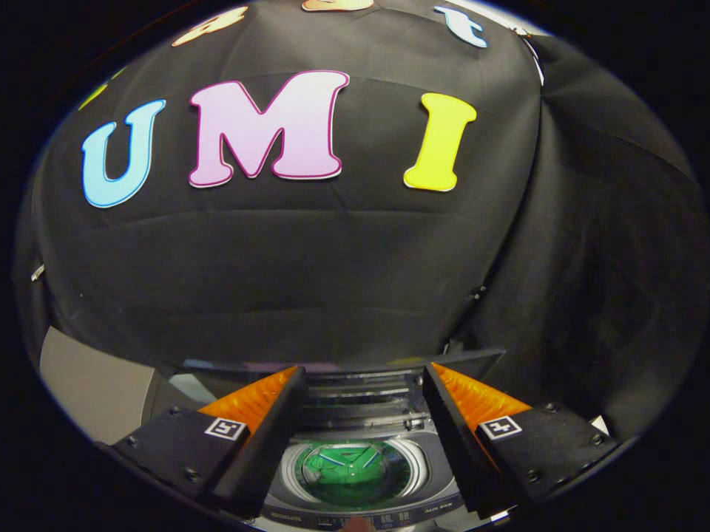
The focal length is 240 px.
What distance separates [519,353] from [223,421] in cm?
90.3

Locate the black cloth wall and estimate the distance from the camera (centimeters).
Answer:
[333,281], 67.8 centimeters

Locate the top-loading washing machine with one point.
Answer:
[362,510]

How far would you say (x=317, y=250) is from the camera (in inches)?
24.22

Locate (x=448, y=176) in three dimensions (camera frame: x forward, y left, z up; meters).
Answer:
(0.561, -0.240, 0.270)

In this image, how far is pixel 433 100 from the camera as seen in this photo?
43.2 centimetres

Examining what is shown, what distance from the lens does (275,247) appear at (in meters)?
0.586

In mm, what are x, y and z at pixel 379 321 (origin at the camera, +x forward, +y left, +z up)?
(810, -84, -217)

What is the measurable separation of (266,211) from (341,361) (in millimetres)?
719

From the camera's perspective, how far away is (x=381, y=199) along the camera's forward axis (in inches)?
22.41

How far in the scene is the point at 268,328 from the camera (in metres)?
0.730

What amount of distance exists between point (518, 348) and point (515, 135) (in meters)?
0.806

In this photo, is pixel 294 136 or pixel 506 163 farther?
pixel 506 163

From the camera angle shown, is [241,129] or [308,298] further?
[308,298]

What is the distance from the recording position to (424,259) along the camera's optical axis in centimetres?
70.0

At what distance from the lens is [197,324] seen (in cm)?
65.8

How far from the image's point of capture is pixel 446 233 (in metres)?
0.661

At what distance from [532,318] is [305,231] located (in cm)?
75.7

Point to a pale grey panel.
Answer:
[89, 385]

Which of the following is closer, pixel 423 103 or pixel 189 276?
pixel 423 103
